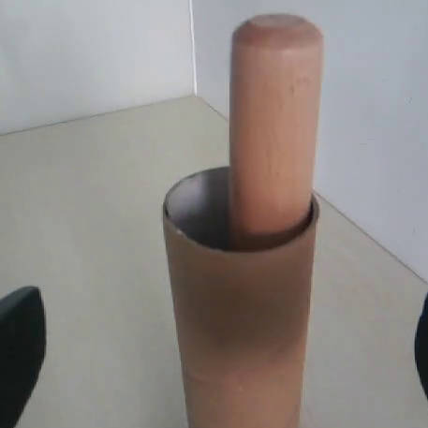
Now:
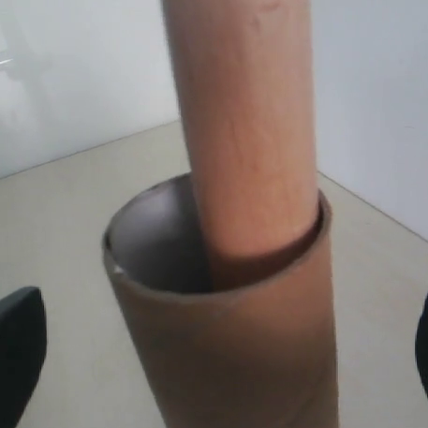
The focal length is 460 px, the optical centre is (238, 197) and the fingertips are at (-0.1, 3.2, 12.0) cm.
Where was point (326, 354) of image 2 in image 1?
[305, 306]
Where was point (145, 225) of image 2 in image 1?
[186, 202]
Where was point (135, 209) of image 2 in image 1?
[180, 189]
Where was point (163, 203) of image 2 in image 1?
[198, 188]
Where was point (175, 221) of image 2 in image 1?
[205, 202]
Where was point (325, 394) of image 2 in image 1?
[300, 337]
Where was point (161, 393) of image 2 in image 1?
[191, 321]
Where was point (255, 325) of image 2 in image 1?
[268, 277]
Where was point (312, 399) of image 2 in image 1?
[293, 337]
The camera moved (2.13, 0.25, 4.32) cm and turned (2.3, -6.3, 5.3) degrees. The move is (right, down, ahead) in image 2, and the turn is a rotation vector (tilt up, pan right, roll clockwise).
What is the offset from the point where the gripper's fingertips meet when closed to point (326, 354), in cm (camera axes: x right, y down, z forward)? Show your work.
Match in image 1: (305, 306)
Lens distortion: small
Without the rotation = (305, 306) rotated by (-2.3, 6.3, -5.3) degrees = (370, 319)
Disparity in x = 370 − 326 = 44 px
Pixels from centre = 370 − 238 = 132 px
Depth = (focal length × move right − pixels from centre × move ahead) / disparity = (460 × 2.13 − 132 × 4.32) / 44 = (979.8 − 570.24) / 44 = 409.56 / 44 = 9.3 cm
Right of the camera = (x − centre x) × depth / focal length = (326 − 238) × 9.3 / 460 = 1.8 cm
Down from the camera = (y − centre y) × depth / focal length = (354 − 197) × 9.3 / 460 = 3.2 cm
Offset = (right, down, depth) − fingertips = (1.8, 3.2, 9.3) − (-0.1, 3.2, 12.0) = (1.9, 0.0, -2.7) cm
Between the fingers? maybe
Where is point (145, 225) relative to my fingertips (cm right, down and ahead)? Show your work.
Match in image 1: (186, 202)
Lens distortion: small
Without the rotation = (186, 202) rotated by (-2.3, 6.3, -5.3) degrees = (238, 223)
Disparity in x = 238 − 145 = 93 px
Pixels from centre = 238 − 238 = 0 px
Depth = (focal length × move right − pixels from centre × move ahead) / disparity = (460 × 2.13 − 0 × 4.32) / 93 = (979.8 − 0) / 93 = 979.8 / 93 = 10.5 cm
Right of the camera = (x − centre x) × depth / focal length = (145 − 238) × 10.5 / 460 = -2.1 cm
Down from the camera = (y − centre y) × depth / focal length = (225 − 197) × 10.5 / 460 = 0.6 cm
Offset = (right, down, depth) − fingertips = (-2.1, 0.6, 10.5) − (-0.1, 3.2, 12.0) = (-2.0, -2.6, -1.5) cm
Between the fingers? no
